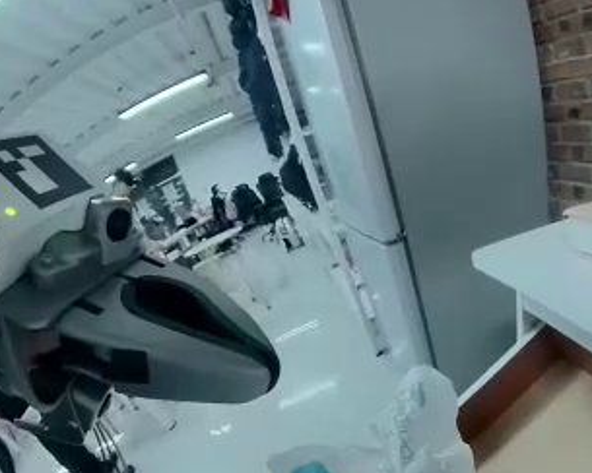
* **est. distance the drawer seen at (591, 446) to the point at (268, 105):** 136.3 centimeters
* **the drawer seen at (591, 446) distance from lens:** 17.8 centimeters
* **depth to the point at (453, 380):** 77.6 centimeters
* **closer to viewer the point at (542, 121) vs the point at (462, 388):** The point at (542, 121)
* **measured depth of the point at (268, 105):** 120.6 centimeters
